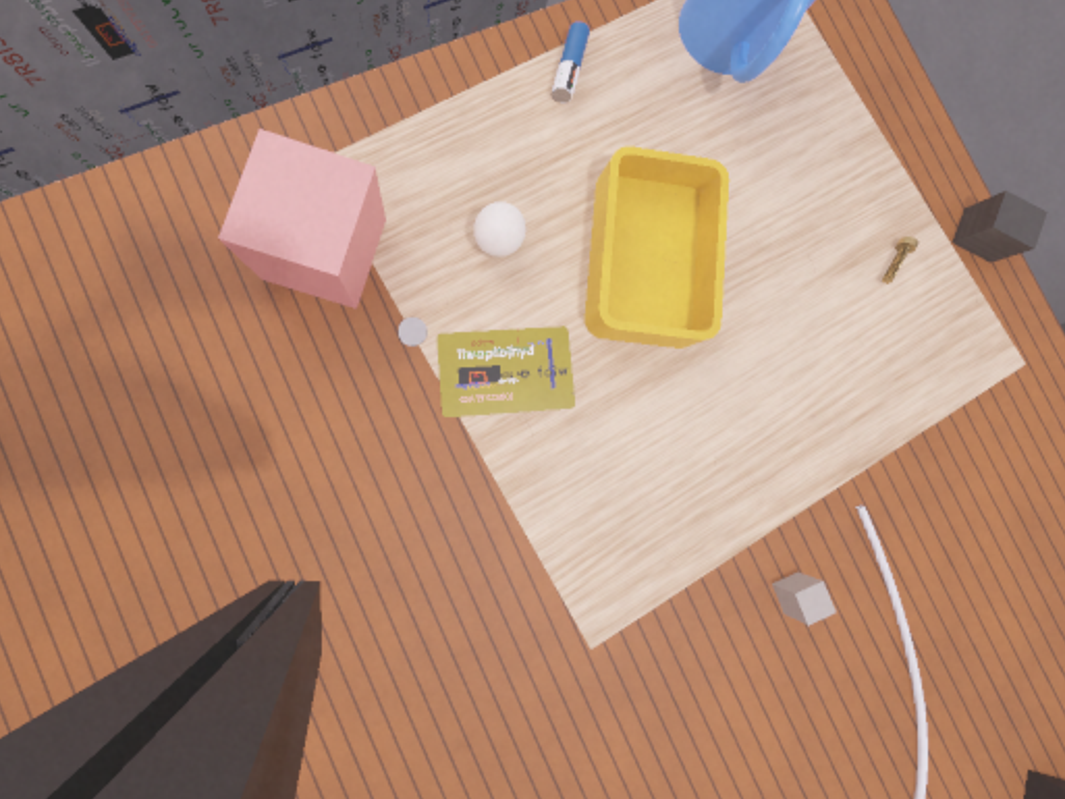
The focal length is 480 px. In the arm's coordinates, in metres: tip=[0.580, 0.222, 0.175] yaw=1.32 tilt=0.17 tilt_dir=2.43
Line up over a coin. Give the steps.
Coin: pixel (412, 331)
Where the gripper would land: (377, 508)
Offset right in the picture ~ 0.019 m
Offset up in the picture ~ 0.111 m
Picture right, in the arm's axes = (cos(yaw), sin(yaw)) = (cos(1.32), sin(1.32)) = (0.248, 0.969)
Picture up, in the arm's axes = (-sin(yaw), cos(yaw)) = (-0.969, 0.248)
Move = offset right * picture right + offset up * picture up = 0.019 * (0.248, 0.969) + 0.111 * (-0.969, 0.248) = (-0.103, 0.046) m
New position = tip + move = (0.580, 0.222) + (-0.103, 0.046) = (0.477, 0.268) m
Distance to move = sqrt((-0.103)**2 + 0.046**2) = 0.113 m
Lined up before moving (within 0.02 m)? 0.113 >= 0.02, so no
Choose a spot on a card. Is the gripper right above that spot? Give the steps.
Card: pixel (505, 372)
Where the gripper would land: (377, 508)
Offset right in the picture ~ 0.079 m
Offset up in the picture ~ 0.085 m
Picture right, in the arm's axes = (cos(yaw), sin(yaw)) = (cos(1.32), sin(1.32)) = (0.248, 0.969)
Picture up, in the arm's axes = (-sin(yaw), cos(yaw)) = (-0.969, 0.248)
Move = offset right * picture right + offset up * picture up = 0.079 * (0.248, 0.969) + 0.085 * (-0.969, 0.248) = (-0.063, 0.098) m
New position = tip + move = (0.580, 0.222) + (-0.063, 0.098) = (0.517, 0.320) m
Distance to move = sqrt((-0.063)**2 + 0.098**2) = 0.117 m
Lined up (within 0.02 m)? 0.117 >= 0.02, so no
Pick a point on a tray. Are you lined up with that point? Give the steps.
Tray: pixel (657, 250)
Where the gripper would land: (377, 508)
Offset right in the picture ~ 0.181 m
Offset up in the picture ~ 0.170 m
Picture right, in the arm's axes = (cos(yaw), sin(yaw)) = (cos(1.32), sin(1.32)) = (0.248, 0.969)
Picture up, in the arm's axes = (-sin(yaw), cos(yaw)) = (-0.969, 0.248)
Move = offset right * picture right + offset up * picture up = 0.181 * (0.248, 0.969) + 0.170 * (-0.969, 0.248) = (-0.120, 0.218) m
New position = tip + move = (0.580, 0.222) + (-0.120, 0.218) = (0.460, 0.440) m
Distance to move = sqrt((-0.120)**2 + 0.218**2) = 0.249 m
Lined up (within 0.02 m)? 0.249 >= 0.02, so no
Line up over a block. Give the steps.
Block: pixel (306, 218)
Where the gripper would land: (377, 508)
Offset right in the picture ~ -0.032 m
Offset up in the picture ~ 0.154 m
Picture right, in the arm's axes = (cos(yaw), sin(yaw)) = (cos(1.32), sin(1.32)) = (0.248, 0.969)
Picture up, in the arm's axes = (-sin(yaw), cos(yaw)) = (-0.969, 0.248)
Move = offset right * picture right + offset up * picture up = -0.032 * (0.248, 0.969) + 0.154 * (-0.969, 0.248) = (-0.157, 0.007) m
New position = tip + move = (0.580, 0.222) + (-0.157, 0.007) = (0.423, 0.229) m
Distance to move = sqrt((-0.157)**2 + 0.007**2) = 0.157 m
Lined up before moving (within 0.02 m)? 0.157 >= 0.02, so no
